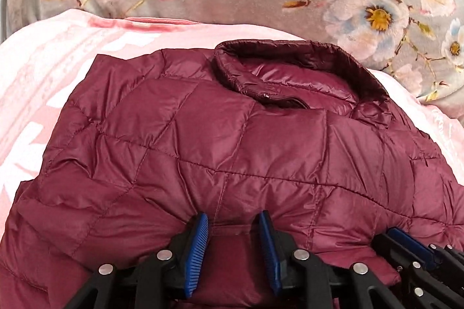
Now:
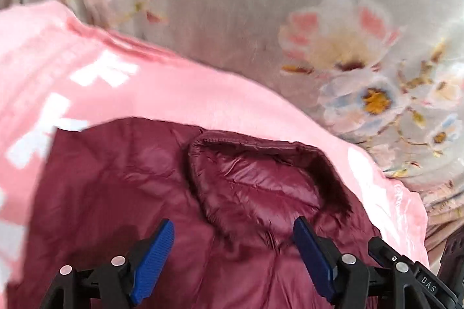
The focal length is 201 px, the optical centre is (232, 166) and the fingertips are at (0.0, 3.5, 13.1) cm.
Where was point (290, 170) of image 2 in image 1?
[316, 73]
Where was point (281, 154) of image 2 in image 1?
[300, 55]
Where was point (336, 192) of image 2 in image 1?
[366, 82]
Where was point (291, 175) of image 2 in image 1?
[317, 76]
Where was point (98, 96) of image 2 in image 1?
[129, 52]
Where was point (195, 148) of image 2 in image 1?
[219, 50]
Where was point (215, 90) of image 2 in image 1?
[232, 34]
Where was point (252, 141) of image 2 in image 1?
[268, 41]
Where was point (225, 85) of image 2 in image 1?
[239, 31]
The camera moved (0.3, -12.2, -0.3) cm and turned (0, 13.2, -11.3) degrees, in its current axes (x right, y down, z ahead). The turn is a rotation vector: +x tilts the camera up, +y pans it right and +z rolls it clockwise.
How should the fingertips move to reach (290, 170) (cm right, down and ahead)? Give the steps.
In image 1: (316, 73)
Lens distortion: too large to triangulate
Depth by eye ≈ 27.8 cm
Right of the camera ≈ 8.3 cm
Down from the camera ≈ 0.7 cm
Offset = (right, down, depth) - fingertips = (8.3, 0.7, 27.8) - (0.0, 3.5, 13.1) = (8.3, -2.8, 14.7) cm
Between the fingers? no
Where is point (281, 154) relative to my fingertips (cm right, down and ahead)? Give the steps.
In image 1: (300, 55)
Lens distortion: too large to triangulate
Depth by eye ≈ 26.3 cm
Right of the camera ≈ 6.6 cm
Down from the camera ≈ -1.5 cm
Offset = (right, down, depth) - fingertips = (6.6, -1.5, 26.3) - (0.0, 3.5, 13.1) = (6.6, -5.0, 13.2) cm
Between the fingers? no
